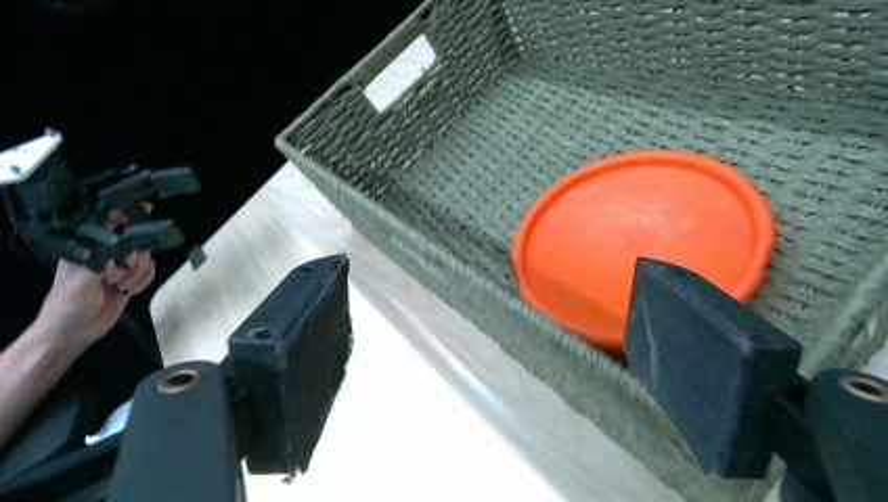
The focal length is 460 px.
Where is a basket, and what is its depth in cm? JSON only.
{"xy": [562, 84], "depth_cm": 42.6}
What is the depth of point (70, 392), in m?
0.471
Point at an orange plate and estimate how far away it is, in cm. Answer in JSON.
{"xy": [660, 203], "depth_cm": 29.3}
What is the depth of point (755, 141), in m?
0.298
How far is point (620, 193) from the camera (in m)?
0.313
